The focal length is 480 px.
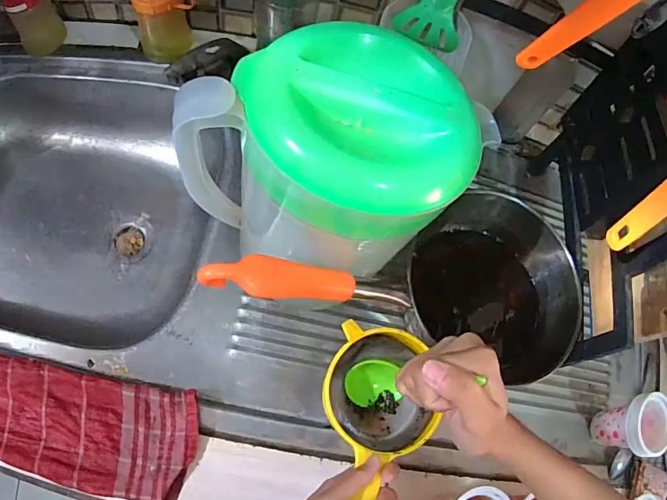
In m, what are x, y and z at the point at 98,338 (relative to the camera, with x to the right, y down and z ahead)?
(-0.302, 0.109, 0.552)

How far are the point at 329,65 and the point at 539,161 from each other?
0.47 metres

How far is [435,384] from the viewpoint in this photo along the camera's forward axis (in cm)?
24.6

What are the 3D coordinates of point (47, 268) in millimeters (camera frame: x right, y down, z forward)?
(-387, 15, 565)

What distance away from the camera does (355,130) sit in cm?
29.6

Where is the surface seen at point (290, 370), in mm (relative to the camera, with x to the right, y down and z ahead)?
(-42, 121, 469)

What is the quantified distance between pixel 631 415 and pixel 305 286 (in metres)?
0.40

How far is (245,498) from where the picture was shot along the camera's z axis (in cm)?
39.3

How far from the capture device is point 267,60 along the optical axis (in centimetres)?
28.2

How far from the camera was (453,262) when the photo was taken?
67.2 centimetres

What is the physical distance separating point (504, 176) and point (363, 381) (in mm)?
378

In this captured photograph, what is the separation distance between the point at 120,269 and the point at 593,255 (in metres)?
0.59

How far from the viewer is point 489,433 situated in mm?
253

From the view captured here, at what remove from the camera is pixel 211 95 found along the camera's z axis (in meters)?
0.27

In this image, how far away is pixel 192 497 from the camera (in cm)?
38.8

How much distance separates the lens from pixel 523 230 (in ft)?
1.65
